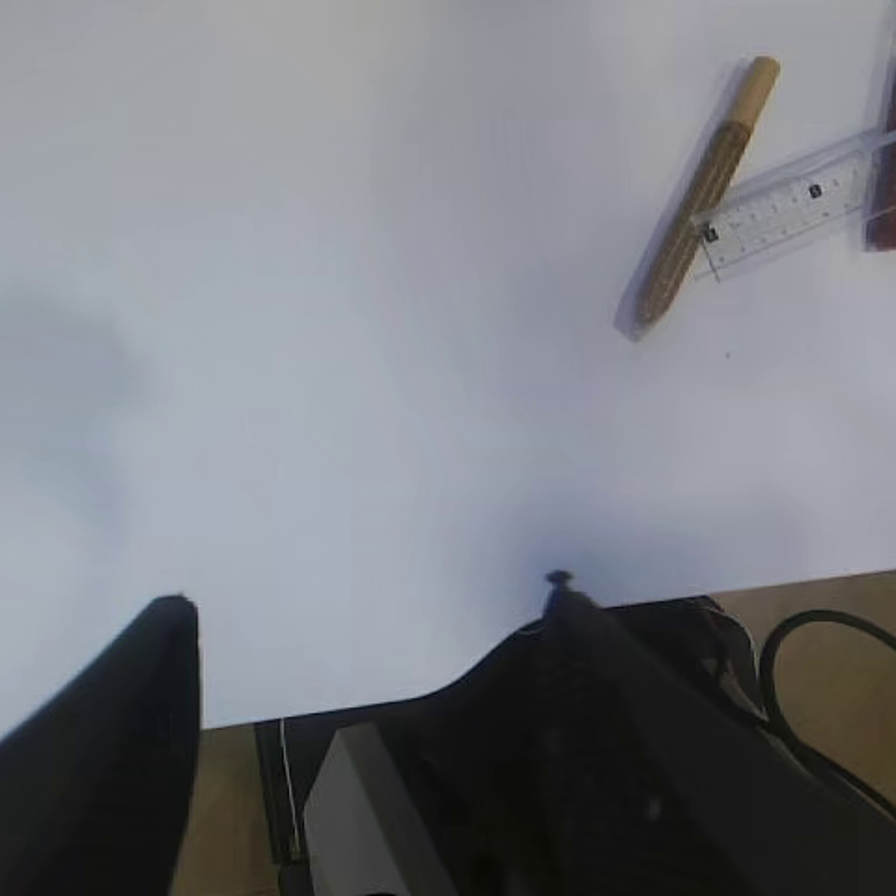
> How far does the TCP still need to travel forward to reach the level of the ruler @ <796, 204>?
30.0 cm
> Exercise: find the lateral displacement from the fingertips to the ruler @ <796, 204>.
18.5 cm to the right
